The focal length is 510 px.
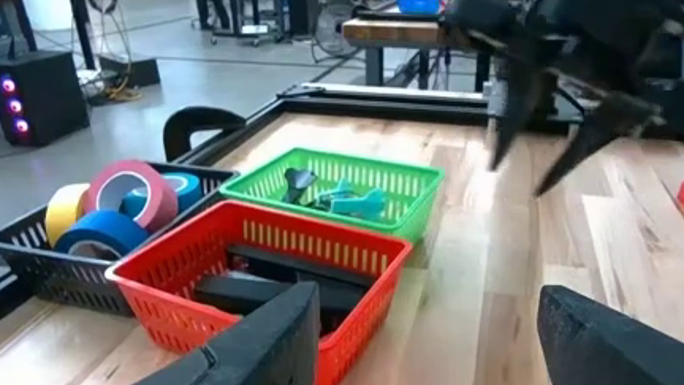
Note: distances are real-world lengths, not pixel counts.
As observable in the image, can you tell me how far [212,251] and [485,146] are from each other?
1.255 ft

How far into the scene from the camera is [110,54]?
333.3 cm

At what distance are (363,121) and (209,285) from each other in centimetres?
44.1

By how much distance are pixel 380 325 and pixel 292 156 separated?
0.676ft

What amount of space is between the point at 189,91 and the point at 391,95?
2346mm

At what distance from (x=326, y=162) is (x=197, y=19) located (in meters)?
4.362

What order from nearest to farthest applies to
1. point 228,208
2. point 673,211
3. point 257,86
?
point 228,208, point 673,211, point 257,86

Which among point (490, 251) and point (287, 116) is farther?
point (287, 116)

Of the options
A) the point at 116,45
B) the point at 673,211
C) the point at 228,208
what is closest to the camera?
the point at 228,208

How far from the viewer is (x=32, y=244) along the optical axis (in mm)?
396

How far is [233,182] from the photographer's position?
0.424m

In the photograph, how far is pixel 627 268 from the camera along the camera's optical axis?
37.4cm

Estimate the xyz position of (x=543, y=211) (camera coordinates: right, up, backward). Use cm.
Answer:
(19.0, -1.8, -46.7)

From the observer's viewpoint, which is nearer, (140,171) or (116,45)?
(140,171)

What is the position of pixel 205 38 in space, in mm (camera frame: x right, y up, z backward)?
(-1084, 1221, -4293)

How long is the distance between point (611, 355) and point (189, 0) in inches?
189.38

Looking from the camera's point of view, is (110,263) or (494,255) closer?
(110,263)

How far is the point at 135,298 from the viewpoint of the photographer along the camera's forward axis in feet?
0.982

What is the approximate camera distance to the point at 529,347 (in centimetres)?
30.4

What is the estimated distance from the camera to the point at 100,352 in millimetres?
325

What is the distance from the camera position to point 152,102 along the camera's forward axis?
317.6 cm

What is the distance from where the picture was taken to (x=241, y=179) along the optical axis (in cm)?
43.2

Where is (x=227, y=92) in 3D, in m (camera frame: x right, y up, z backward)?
(-0.605, 0.527, -2.838)
